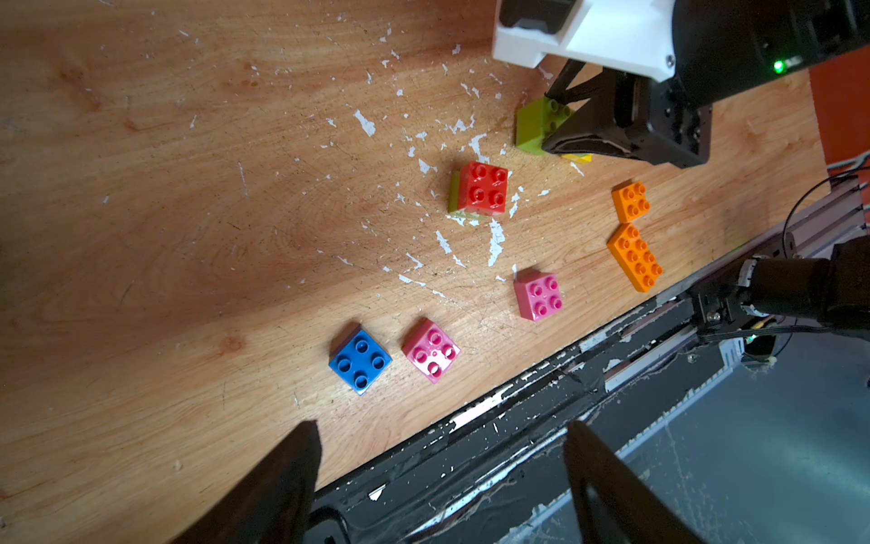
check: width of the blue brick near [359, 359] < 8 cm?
yep
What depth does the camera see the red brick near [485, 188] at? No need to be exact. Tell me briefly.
The red brick near [485, 188] sits 22 cm from the camera.
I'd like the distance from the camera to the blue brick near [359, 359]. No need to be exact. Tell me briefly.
The blue brick near [359, 359] sits 21 cm from the camera.
